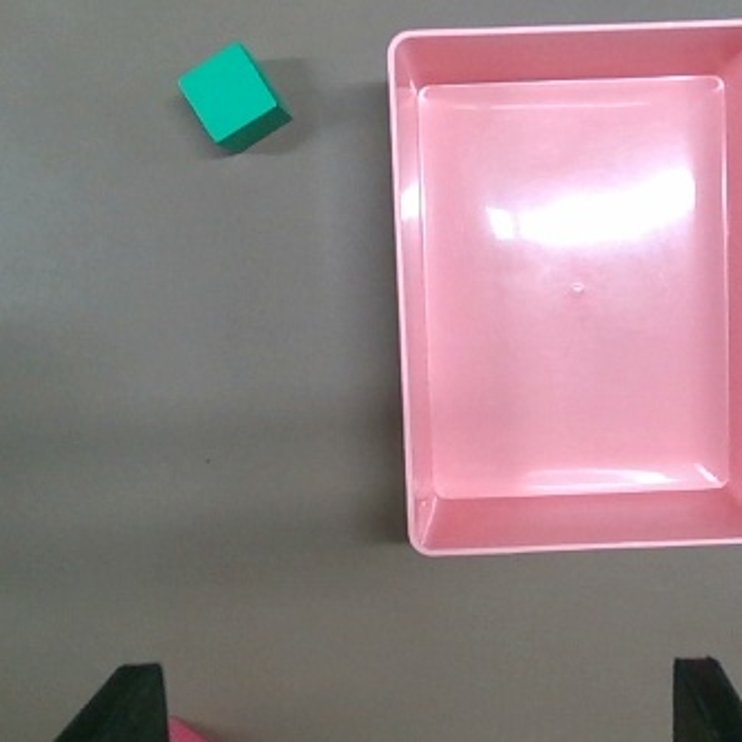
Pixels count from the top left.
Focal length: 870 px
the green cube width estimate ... 5 cm
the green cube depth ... 57 cm
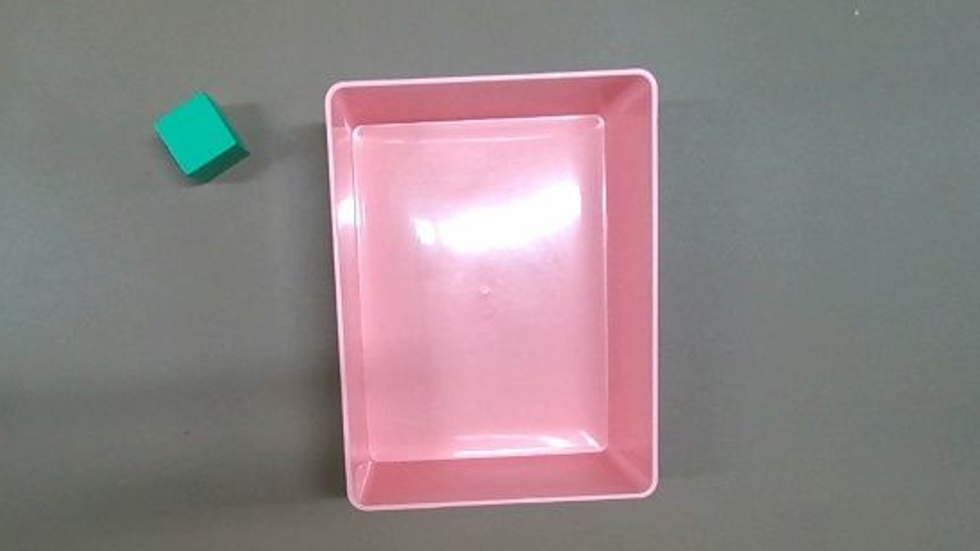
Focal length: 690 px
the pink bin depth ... 60 cm
